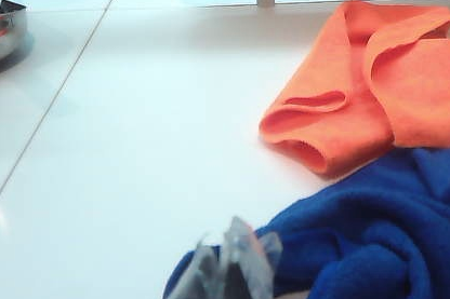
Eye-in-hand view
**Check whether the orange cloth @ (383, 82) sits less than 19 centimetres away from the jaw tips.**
No.

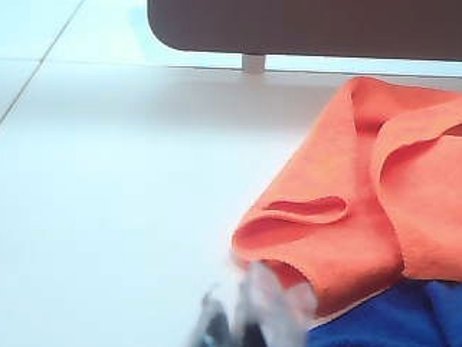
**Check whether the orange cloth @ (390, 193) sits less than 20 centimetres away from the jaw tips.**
No.

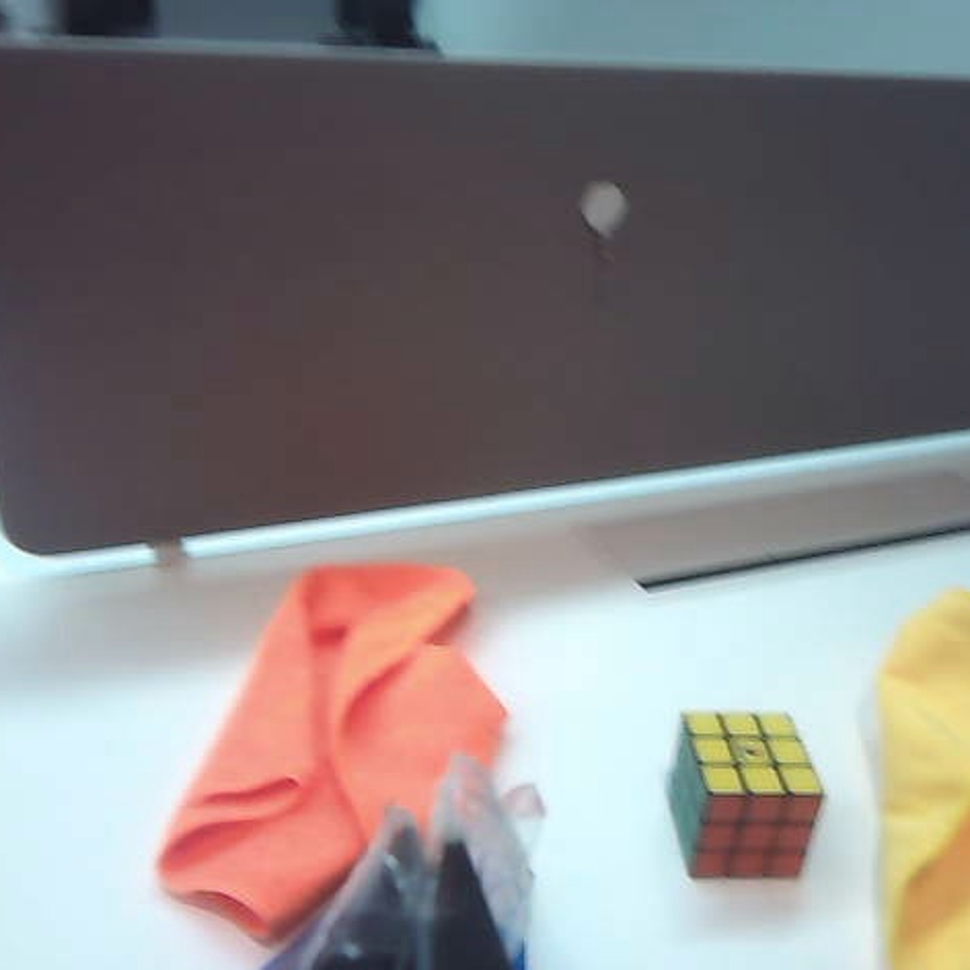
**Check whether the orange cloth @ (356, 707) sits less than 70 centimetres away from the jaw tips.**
Yes.

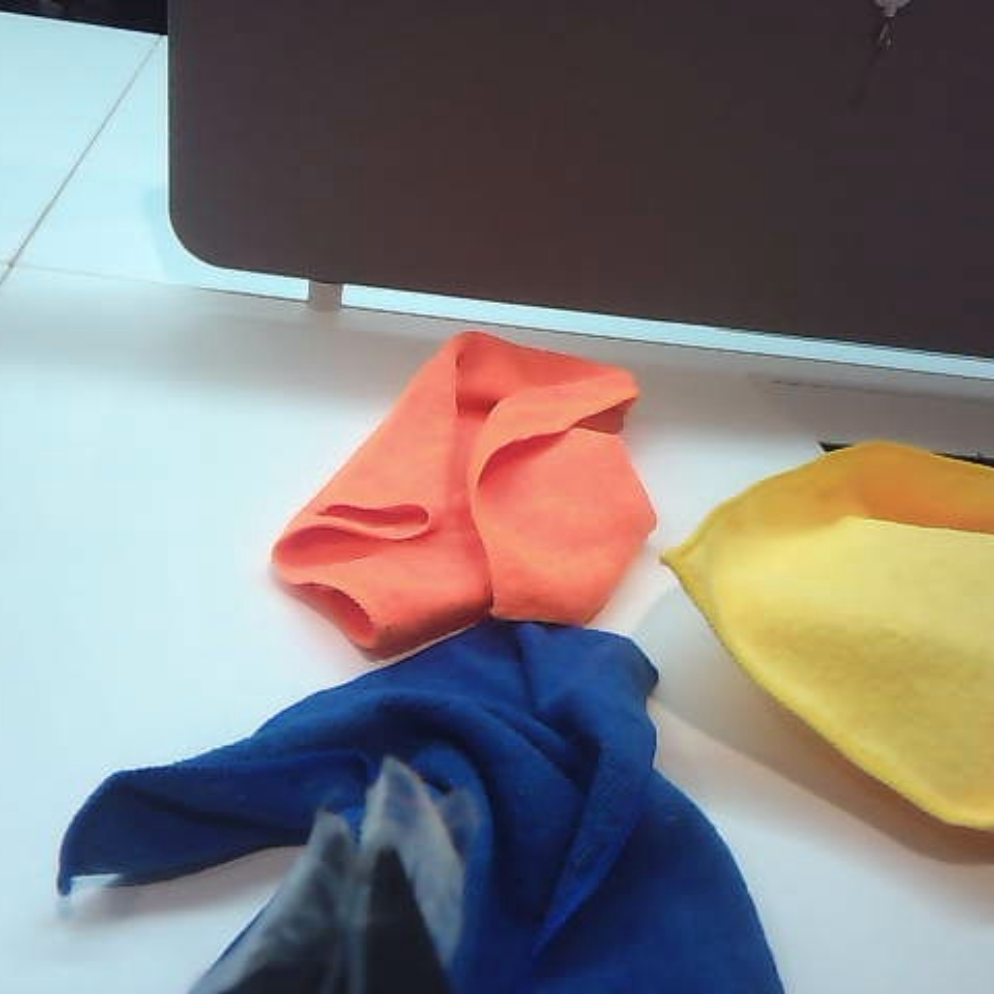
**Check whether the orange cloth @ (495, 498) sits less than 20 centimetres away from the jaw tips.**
No.

